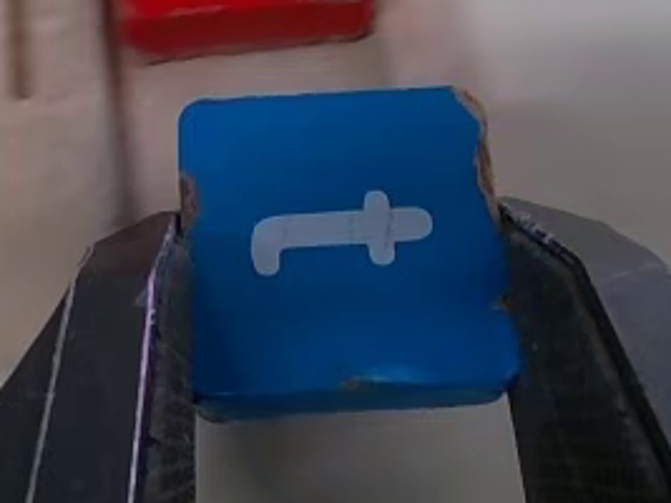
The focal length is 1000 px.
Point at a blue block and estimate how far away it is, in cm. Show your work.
Location: (348, 262)
Edges: (338, 93), (358, 409)
Size in the image = √((358 - 338)² + (409 - 93)²) = 317 px
Real size ≈ 3.2 cm
Distance = focal length × real size / size in the image = 1000 × 3.2 / 317 = 10.1 cm
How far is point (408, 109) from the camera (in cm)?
10.0
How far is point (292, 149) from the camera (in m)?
0.098
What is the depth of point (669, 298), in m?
0.073
